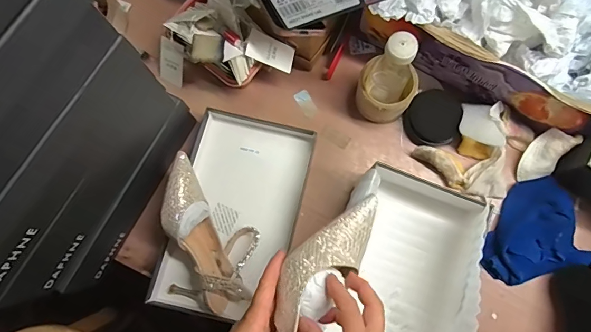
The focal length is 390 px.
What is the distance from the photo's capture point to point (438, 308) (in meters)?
0.569

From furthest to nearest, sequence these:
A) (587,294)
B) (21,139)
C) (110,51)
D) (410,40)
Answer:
(587,294) > (410,40) > (110,51) > (21,139)

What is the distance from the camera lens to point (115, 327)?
1.089 m

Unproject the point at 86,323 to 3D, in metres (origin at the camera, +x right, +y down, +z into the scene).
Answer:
(-0.395, 0.300, 0.795)

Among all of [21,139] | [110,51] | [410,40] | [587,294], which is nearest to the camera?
[21,139]

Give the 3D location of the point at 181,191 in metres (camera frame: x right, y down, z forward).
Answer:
(-0.156, 0.034, 0.562)

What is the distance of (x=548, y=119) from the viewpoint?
0.576 meters

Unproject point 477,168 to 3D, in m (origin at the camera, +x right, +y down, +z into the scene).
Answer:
(0.292, 0.004, 0.607)

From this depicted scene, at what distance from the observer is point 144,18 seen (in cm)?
73.7

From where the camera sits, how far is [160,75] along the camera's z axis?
69.7 cm

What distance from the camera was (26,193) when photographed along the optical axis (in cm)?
39.3

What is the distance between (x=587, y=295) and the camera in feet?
1.815

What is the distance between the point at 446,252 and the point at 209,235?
365mm

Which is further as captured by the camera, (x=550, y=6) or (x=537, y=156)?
(x=537, y=156)

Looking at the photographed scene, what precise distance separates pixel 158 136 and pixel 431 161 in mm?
416

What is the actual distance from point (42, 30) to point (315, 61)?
42.9cm

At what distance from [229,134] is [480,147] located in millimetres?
412

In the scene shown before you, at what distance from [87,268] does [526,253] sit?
632 millimetres

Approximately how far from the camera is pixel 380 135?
0.652 meters

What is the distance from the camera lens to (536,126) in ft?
1.964

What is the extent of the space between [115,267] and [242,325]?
0.850 meters

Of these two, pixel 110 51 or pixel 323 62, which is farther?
pixel 323 62

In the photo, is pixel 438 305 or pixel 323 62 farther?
pixel 323 62
